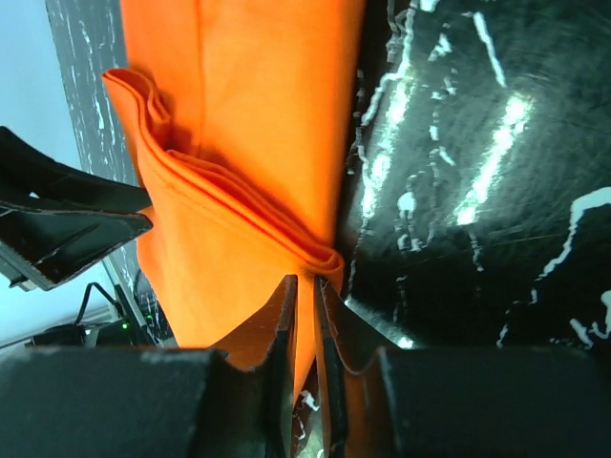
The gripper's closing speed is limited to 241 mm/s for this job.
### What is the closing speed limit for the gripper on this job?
The gripper's closing speed is limited to 241 mm/s.

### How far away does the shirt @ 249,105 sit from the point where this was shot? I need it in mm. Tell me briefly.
It's about 142 millimetres away.

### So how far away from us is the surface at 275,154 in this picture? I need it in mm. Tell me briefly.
The camera is 140 millimetres from the surface at 275,154.

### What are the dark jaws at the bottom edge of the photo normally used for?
Gripping and holding things

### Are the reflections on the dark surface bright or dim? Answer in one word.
Bright

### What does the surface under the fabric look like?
It is a shiny black surface with white, marble-like veins.

